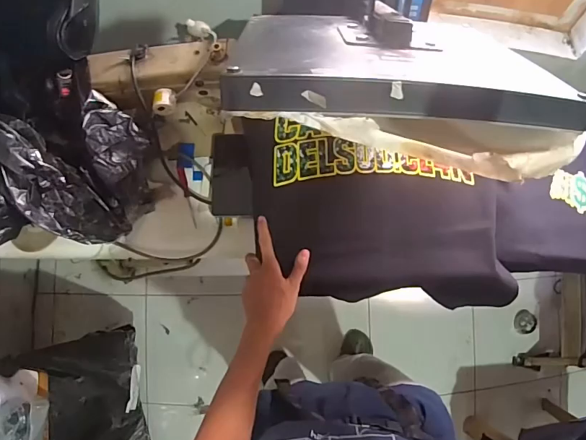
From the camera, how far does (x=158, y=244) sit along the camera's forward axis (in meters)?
0.833

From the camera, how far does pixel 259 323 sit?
586 mm

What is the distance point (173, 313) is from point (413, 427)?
1196 mm

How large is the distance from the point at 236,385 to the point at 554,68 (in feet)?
3.628

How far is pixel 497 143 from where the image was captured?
41.2 cm

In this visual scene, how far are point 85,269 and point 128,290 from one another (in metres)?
0.218

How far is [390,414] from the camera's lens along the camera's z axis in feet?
1.683

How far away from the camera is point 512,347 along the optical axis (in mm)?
1552

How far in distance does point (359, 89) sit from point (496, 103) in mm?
134

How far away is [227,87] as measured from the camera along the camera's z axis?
1.237ft

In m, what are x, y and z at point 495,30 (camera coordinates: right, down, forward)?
(0.540, -0.495, 1.002)

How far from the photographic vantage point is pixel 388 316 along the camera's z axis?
1581mm

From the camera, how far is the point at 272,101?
0.379 meters

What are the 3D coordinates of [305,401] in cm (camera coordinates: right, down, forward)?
(2.0, 24.8, 57.2)

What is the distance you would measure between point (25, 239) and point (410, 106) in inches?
25.07

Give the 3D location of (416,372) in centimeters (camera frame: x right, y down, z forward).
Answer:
(46.5, 56.5, 154.0)

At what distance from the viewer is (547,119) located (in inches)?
15.28
